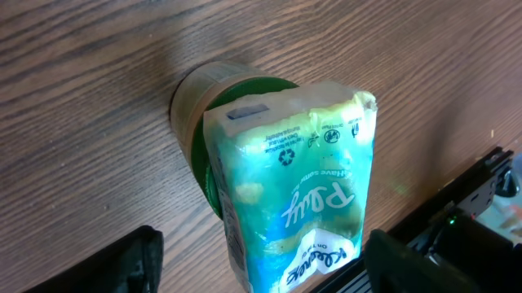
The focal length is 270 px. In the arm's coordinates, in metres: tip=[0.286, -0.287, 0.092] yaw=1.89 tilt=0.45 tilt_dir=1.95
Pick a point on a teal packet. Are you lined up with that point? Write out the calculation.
Teal packet: at (289, 137)
Spot straight below the gripper: (259, 240)
Error right in the image ≈ 0.003 m
Error up in the image ≈ 0.043 m
Image right, in the arm's axes = (cos(yaw), sin(yaw)) = (cos(1.89), sin(1.89)) = (-0.314, 0.949)
Image up, in the arm's axes = (-sin(yaw), cos(yaw)) = (-0.949, -0.314)
Move = error right × image right + error up × image up = 0.003 × (-0.314, 0.949) + 0.043 × (-0.949, -0.314) = (-0.042, -0.011) m
New position = tip + move = (0.286, -0.287) + (-0.042, -0.011) = (0.244, -0.298) m
Length of the move = √((-0.042)² + (-0.011)²) = 0.043 m
Lined up (within 0.02 m)? 0.043 ≥ 0.02, so no
